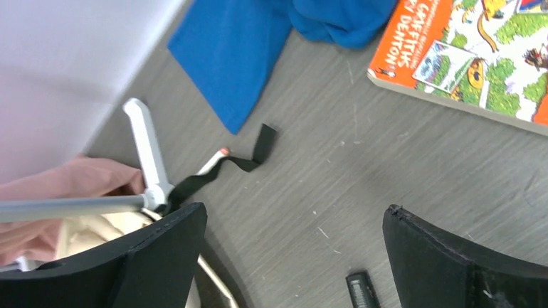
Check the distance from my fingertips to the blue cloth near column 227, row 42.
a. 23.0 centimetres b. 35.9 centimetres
b.
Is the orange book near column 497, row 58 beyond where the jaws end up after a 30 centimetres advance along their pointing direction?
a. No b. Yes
a.
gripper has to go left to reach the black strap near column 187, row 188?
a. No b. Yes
b.
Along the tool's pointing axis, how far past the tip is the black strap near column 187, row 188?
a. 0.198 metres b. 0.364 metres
a.
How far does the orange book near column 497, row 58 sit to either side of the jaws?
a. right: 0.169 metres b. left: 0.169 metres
a.
